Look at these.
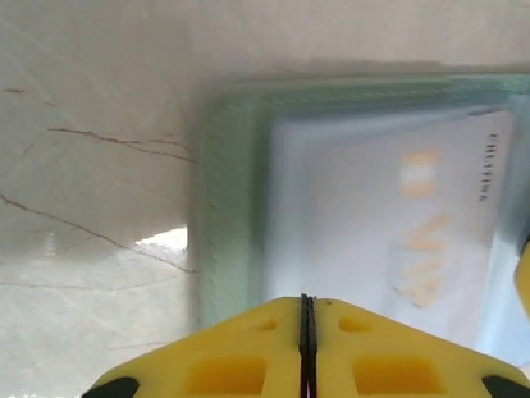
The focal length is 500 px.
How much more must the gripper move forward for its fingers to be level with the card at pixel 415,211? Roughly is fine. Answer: roughly 36 mm
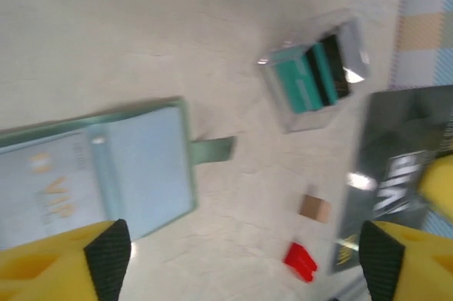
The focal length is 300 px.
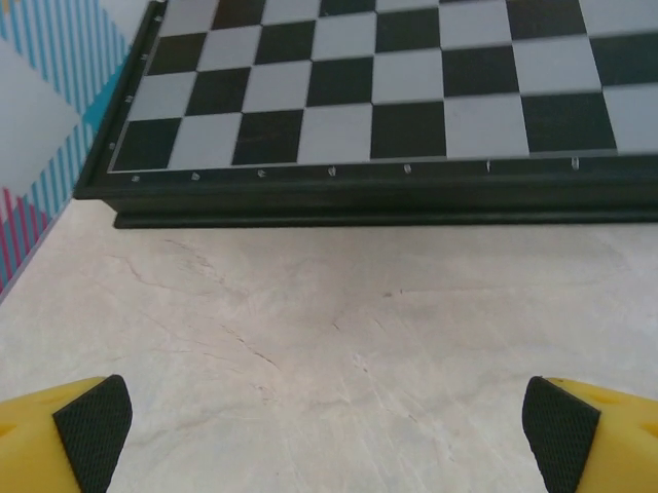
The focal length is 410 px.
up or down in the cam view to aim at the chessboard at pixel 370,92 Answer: up
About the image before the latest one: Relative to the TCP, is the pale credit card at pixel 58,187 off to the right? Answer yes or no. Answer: no
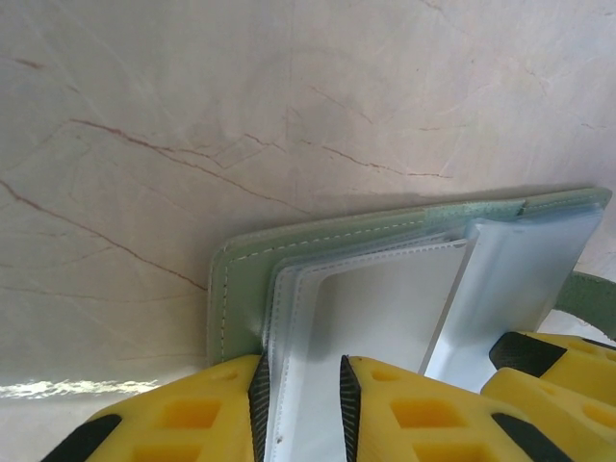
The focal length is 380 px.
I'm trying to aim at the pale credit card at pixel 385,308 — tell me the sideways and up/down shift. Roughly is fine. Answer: 23 mm right, then 6 mm up
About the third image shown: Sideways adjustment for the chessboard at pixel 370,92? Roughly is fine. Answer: 27 mm right
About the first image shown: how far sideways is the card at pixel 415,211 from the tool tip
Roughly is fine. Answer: 27 mm right
